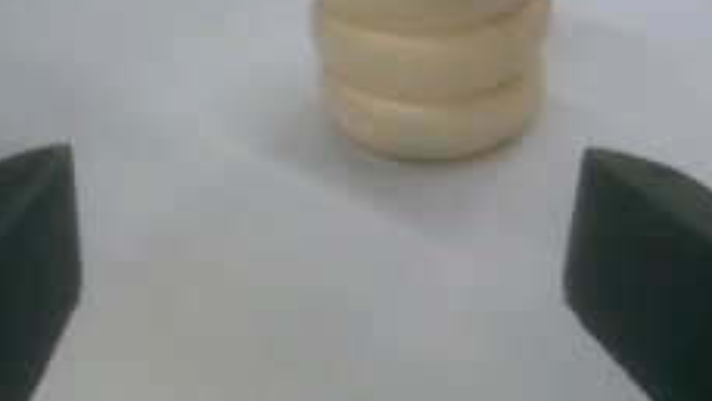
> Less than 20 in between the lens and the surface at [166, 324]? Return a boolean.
True
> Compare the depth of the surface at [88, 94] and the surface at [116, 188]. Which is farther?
The surface at [88, 94]
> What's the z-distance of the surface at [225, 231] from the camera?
11.1 in
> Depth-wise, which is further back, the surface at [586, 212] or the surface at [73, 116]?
The surface at [73, 116]
